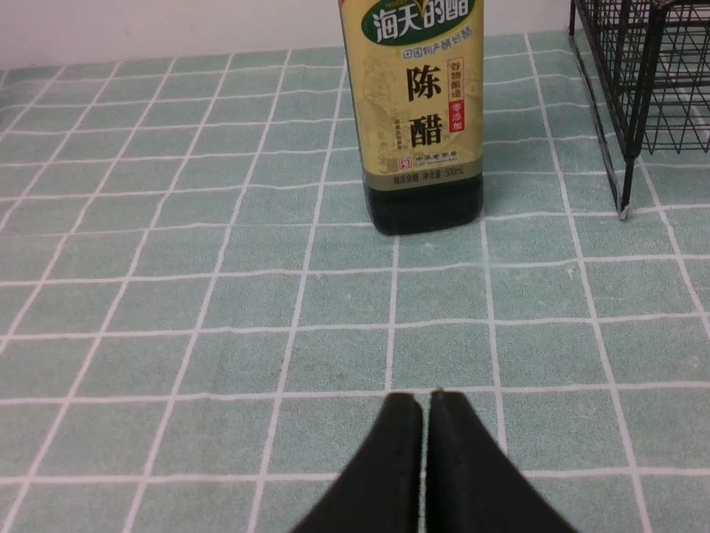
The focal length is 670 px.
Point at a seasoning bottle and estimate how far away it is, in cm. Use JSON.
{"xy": [418, 126], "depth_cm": 32.4}
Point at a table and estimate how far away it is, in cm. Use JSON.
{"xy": [156, 296], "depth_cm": 34.5}
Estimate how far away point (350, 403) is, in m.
0.287
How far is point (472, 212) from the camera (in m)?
0.368
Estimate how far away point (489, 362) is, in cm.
30.0
